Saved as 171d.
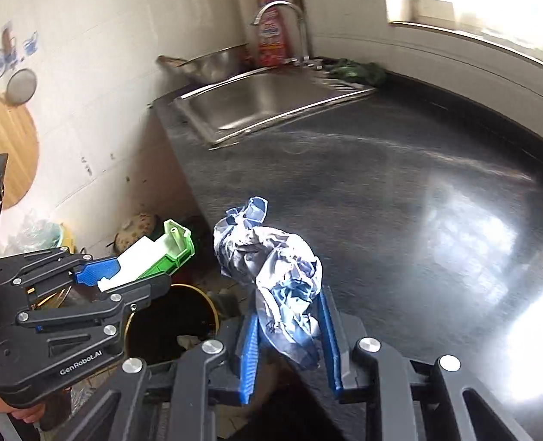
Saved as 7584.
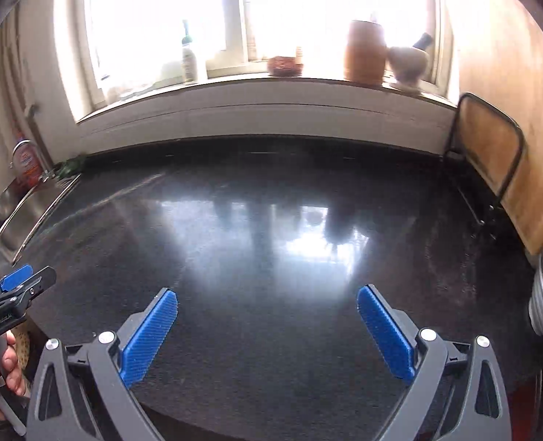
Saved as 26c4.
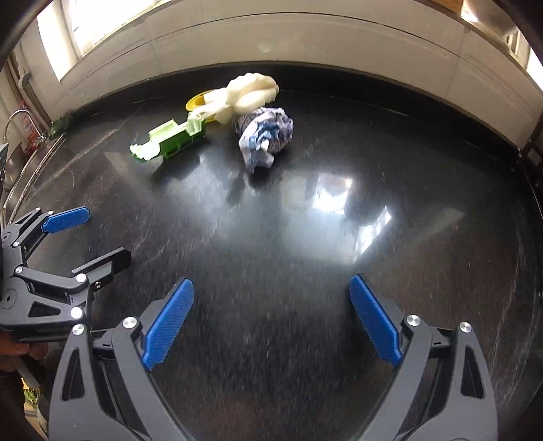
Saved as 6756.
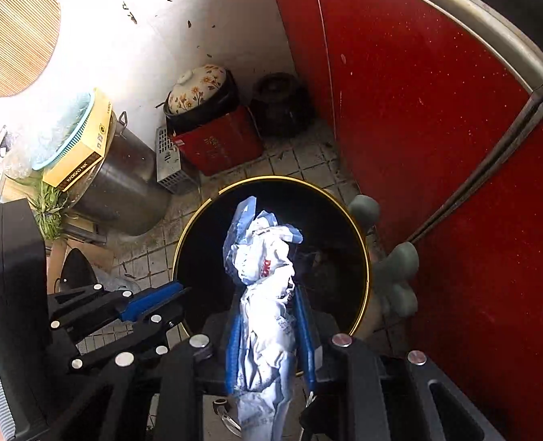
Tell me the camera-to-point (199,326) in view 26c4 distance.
4.4 inches

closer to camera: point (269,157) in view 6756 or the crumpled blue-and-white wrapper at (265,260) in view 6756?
the crumpled blue-and-white wrapper at (265,260) in view 6756

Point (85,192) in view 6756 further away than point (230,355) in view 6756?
yes

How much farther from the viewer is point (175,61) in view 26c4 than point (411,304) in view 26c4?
5.1 inches

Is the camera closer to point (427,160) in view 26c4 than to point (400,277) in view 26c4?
no

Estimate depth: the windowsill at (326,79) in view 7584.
14.8 inches

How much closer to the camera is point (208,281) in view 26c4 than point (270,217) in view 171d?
6.8 inches

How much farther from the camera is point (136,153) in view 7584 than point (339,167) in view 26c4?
15.1 inches

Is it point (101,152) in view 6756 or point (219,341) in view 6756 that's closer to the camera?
point (219,341) in view 6756

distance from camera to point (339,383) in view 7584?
6.9 inches

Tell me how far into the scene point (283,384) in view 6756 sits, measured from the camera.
2.9 inches

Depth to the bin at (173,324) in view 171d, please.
25.7 inches

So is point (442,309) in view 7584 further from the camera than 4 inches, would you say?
yes

